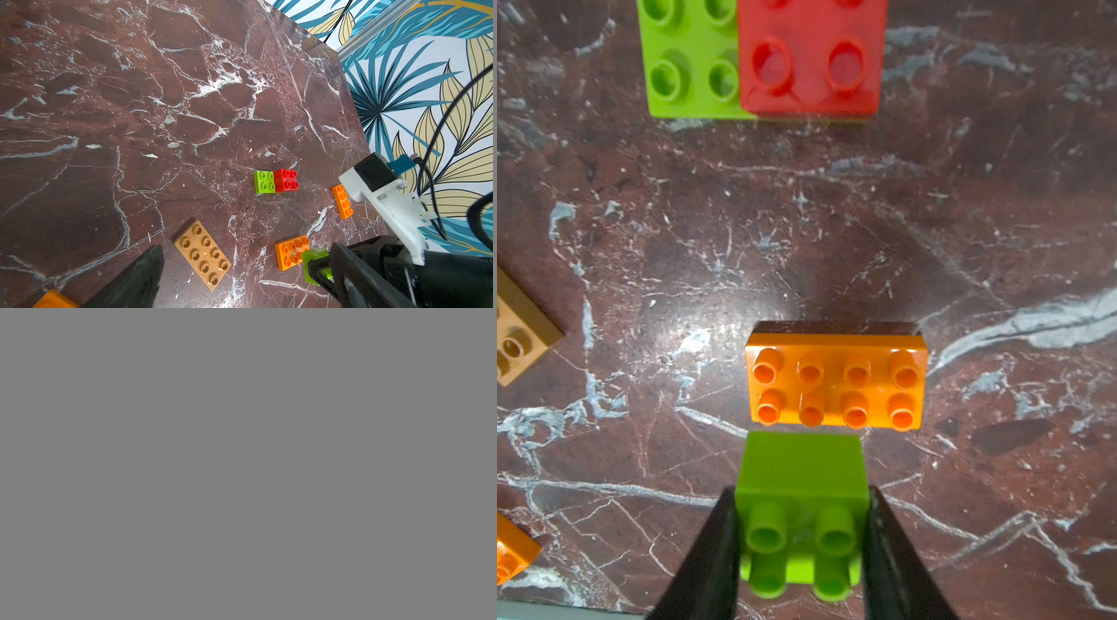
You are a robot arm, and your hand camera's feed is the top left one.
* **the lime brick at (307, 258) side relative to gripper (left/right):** right
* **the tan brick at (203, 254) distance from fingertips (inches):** 4.5
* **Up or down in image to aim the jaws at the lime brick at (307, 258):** down
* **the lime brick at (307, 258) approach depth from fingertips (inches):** 3.1
